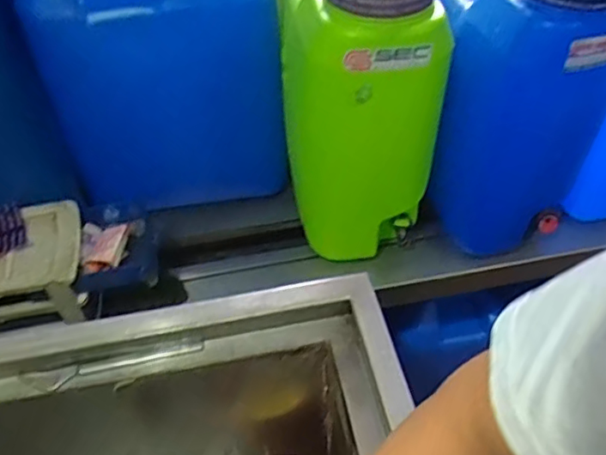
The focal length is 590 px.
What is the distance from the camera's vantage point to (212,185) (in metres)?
0.948

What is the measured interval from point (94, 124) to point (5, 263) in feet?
0.759

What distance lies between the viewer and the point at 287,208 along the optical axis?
0.997m

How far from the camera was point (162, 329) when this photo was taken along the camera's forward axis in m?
0.556

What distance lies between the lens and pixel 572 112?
0.806 m

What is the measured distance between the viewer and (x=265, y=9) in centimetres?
81.2

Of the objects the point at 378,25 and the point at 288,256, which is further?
the point at 288,256

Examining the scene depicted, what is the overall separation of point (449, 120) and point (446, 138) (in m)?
0.033

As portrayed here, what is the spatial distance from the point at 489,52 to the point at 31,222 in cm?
61.0

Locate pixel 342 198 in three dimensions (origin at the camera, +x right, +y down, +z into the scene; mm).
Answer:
(57, -40, 838)

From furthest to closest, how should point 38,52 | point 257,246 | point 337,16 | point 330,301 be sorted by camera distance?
point 257,246, point 38,52, point 337,16, point 330,301

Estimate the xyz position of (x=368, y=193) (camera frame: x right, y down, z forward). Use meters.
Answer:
(0.093, -0.047, 0.831)

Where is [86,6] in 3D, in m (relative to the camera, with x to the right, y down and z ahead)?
(-0.266, -0.271, 0.744)

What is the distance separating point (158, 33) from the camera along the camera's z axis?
2.519ft

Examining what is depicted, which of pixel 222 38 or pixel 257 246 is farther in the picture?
pixel 257 246

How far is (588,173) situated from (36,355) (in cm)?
81.3

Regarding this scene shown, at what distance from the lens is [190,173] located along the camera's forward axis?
0.927m

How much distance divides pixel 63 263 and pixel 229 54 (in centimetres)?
34.9

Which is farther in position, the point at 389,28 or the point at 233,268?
the point at 233,268

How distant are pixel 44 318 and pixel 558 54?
715 mm

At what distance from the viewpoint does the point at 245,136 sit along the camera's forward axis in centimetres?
89.5

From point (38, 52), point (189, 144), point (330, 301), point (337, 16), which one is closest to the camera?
point (330, 301)

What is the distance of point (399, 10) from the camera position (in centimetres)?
61.4
